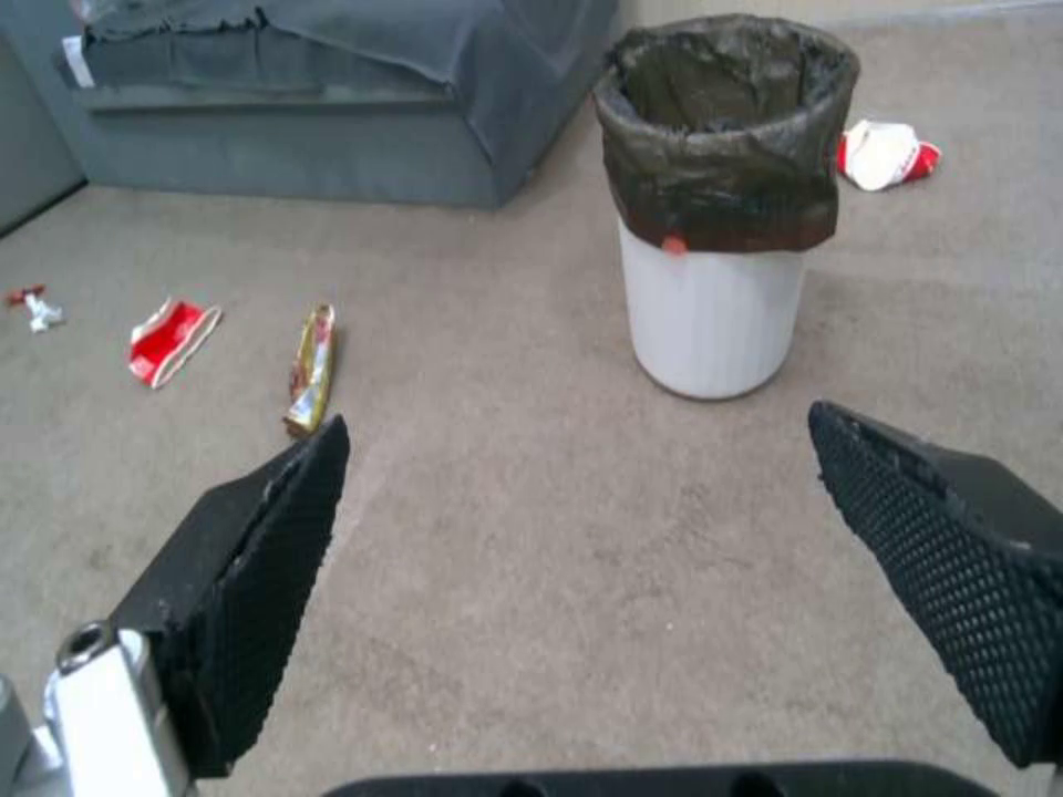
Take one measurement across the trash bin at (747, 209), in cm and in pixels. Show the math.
True span ≈ 22.0 cm
Edge pixels: (611, 190), (836, 223)
Span in the image = √((836 − 611)² + (223 − 190)²) = 227 px
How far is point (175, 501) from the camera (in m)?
0.703
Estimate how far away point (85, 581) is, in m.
0.641
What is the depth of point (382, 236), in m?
1.081
